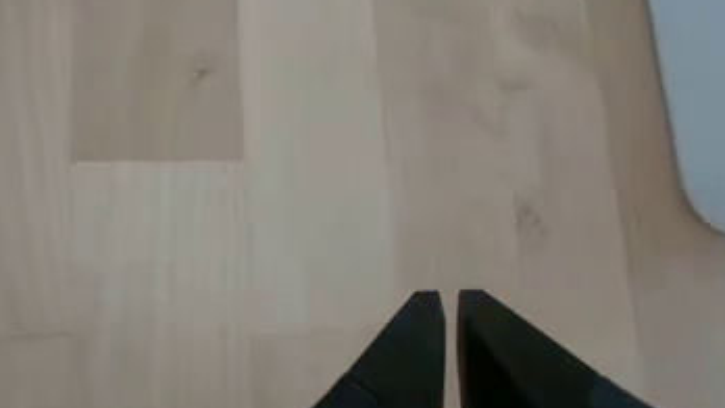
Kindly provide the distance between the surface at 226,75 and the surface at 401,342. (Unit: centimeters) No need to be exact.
14

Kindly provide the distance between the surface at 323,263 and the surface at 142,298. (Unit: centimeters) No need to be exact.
5

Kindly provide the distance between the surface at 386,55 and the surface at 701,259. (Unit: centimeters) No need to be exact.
15

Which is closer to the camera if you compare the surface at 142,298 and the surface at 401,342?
surface at 401,342

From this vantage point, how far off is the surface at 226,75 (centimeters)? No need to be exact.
20

